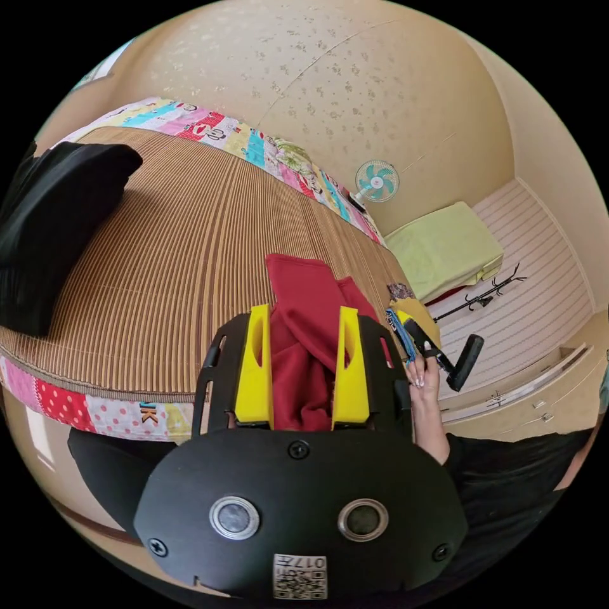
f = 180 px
Which sits further from the lens, the point at (451, 339) or the point at (222, 207)?
point at (451, 339)

Is the point at (202, 205) nearer the camera than the point at (392, 205) is?
Yes

In this picture, how far from the camera is the point at (301, 151)? [centimetres]
94.6

Where along the depth axis is the point at (288, 176), counting from the camera? [centimetres]
78.2

I'd like the distance from the camera to the point at (391, 246). [centimetres]
203.4

Distance, the point at (222, 207) to the point at (392, 205)? [centimetres]
194.4

